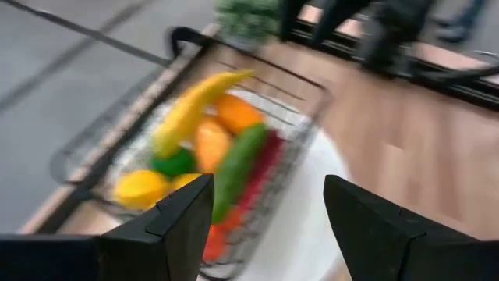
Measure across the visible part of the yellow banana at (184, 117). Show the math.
Real size: about 16.7 cm
Edge pixels: (153, 150), (228, 72)
Apparent size = sqrt((228 - 153)^2 + (150 - 72)^2) = 108 px
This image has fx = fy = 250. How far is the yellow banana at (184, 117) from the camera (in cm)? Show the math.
Depth = focal length * real size / apparent size = 250 * 16.7 / 108 = 38.7 cm
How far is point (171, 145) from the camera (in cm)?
35.6
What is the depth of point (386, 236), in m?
0.067
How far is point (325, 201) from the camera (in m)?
0.106
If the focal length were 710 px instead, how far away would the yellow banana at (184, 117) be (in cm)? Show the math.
Depth = focal length * real size / apparent size = 710 * 16.7 / 108 = 109.8 cm
